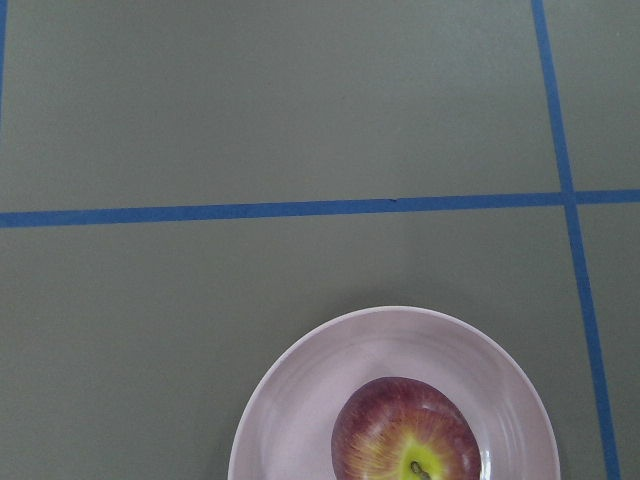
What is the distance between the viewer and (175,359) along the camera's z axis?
0.295 m

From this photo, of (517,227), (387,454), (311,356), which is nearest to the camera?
(387,454)

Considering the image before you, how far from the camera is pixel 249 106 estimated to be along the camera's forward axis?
1.074ft

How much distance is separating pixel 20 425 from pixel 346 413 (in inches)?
7.77

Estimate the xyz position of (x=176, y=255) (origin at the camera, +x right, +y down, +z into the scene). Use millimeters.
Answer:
(-94, 9, 305)

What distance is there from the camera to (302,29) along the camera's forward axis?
34.2cm

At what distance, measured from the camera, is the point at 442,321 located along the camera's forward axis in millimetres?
294

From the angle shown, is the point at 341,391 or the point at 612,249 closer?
the point at 341,391

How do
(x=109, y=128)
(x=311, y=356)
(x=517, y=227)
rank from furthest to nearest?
(x=517, y=227) > (x=109, y=128) > (x=311, y=356)

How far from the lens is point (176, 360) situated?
0.966 feet

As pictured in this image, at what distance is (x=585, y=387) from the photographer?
12.59 inches

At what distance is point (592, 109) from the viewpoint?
0.357 m

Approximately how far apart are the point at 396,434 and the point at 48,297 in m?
0.227

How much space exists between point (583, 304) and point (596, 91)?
0.167 metres

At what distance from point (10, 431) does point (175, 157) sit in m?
0.197

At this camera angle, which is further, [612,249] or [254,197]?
[612,249]

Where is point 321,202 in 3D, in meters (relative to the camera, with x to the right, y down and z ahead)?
(0.001, -0.027, 0.322)

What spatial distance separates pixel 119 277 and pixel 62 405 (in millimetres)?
84

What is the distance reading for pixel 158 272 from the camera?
0.992 feet

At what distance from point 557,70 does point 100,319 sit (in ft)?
1.237

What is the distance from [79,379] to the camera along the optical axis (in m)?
0.287

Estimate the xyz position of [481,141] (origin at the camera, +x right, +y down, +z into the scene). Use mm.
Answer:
(119, -74, 342)

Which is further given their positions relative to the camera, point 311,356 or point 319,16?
point 319,16
